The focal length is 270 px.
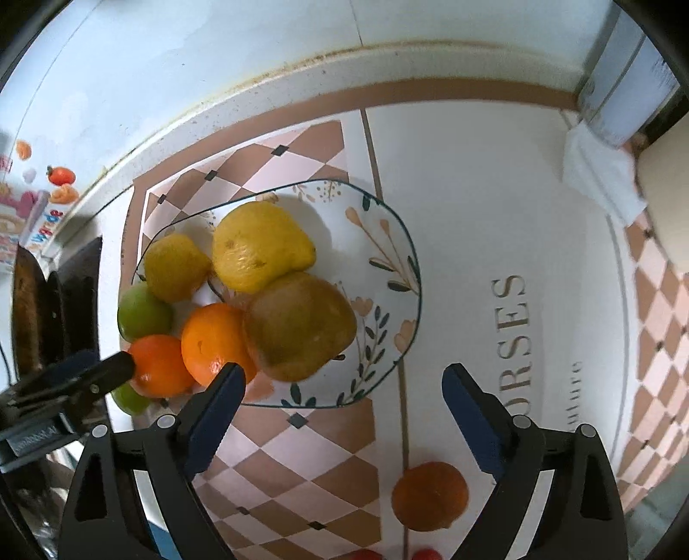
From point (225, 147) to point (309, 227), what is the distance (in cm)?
15.9

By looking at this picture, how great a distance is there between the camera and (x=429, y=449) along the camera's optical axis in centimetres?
17.2

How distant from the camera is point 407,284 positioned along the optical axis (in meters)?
0.17

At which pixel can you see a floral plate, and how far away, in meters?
(388, 241), 0.174 meters

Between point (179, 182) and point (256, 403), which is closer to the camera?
point (256, 403)

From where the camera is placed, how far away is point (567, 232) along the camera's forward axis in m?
0.16

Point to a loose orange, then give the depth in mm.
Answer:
(429,496), 130 mm

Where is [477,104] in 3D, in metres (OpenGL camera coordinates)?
(0.132, 0.185, -0.187)

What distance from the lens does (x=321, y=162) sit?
0.702ft

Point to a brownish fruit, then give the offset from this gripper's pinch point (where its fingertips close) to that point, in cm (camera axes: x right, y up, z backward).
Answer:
(299,325), offset (-2.3, 2.0, -0.4)

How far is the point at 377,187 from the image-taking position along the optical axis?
0.659 feet

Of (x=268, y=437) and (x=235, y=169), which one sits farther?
(x=235, y=169)

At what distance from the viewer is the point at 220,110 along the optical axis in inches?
8.44

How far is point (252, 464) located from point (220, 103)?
1.186 feet

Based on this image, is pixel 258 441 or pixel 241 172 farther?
pixel 241 172

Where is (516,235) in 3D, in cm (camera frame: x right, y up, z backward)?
(13.6, 4.5, -17.3)

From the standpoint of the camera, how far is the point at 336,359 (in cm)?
18.5

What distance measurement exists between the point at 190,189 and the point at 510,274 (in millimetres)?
324

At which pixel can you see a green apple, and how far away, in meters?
[144, 312], 0.184 meters

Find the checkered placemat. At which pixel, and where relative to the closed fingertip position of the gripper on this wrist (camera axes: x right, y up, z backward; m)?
(495, 216), offset (0.119, 0.097, -0.049)

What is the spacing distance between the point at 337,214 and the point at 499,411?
162 millimetres

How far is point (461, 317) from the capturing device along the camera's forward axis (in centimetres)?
17.8
